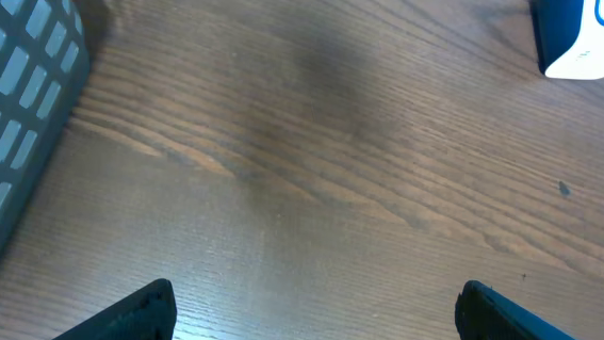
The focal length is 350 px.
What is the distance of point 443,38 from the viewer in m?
0.363

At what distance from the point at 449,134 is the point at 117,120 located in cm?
30.4

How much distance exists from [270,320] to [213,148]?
0.151 metres

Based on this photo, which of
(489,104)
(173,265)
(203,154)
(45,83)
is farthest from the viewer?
(489,104)

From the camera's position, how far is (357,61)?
341 millimetres

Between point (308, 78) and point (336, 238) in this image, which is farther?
point (308, 78)

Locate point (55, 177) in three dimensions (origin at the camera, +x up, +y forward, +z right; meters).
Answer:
(-0.006, 0.278, -0.194)

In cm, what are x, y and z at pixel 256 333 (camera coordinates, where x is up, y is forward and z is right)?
(-13.1, 27.7, -3.7)

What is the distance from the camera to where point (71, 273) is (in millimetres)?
266

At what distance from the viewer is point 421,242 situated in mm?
313

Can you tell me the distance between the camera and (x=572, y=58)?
0.341 m

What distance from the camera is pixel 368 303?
29.5 centimetres

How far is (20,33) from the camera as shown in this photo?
0.620ft

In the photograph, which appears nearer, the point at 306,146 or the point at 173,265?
the point at 173,265

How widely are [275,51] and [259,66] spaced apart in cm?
2.2

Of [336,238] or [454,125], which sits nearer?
[336,238]

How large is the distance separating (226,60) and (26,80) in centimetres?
15.4

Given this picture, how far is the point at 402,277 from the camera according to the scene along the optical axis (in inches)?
11.97

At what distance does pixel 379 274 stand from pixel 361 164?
0.327 ft

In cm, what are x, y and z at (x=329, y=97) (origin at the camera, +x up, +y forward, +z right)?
(6.8, 32.8, 2.6)

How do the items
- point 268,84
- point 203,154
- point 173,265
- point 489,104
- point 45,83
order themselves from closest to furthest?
point 45,83
point 173,265
point 203,154
point 268,84
point 489,104

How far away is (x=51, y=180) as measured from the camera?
10.89 inches

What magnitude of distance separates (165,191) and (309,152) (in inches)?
4.97
